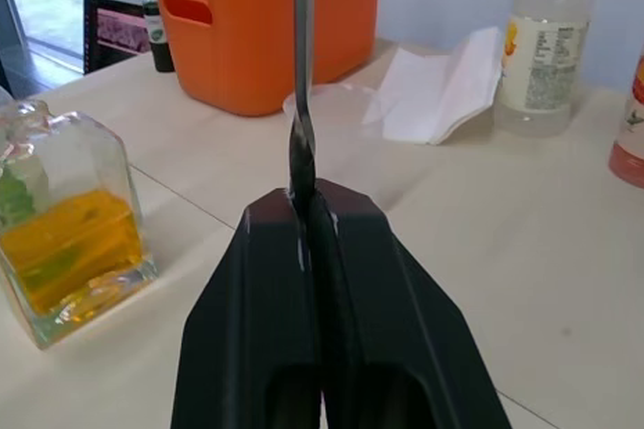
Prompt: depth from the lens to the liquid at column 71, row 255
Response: 32.5 cm.

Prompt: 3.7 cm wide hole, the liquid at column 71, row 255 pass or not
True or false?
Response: False.

